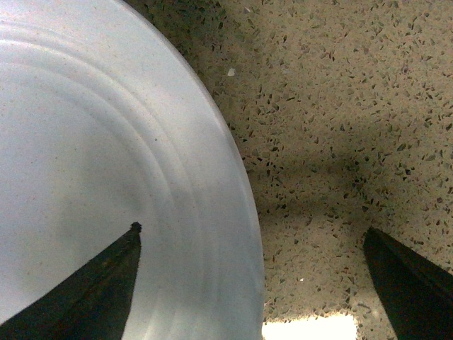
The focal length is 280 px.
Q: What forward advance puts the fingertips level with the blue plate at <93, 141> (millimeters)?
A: 29
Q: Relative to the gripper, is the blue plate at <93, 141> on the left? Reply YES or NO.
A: YES
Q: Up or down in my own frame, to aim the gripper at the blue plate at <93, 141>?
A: up
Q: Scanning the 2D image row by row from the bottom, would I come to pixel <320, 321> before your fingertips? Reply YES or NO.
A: YES
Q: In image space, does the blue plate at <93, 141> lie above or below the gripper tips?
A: above
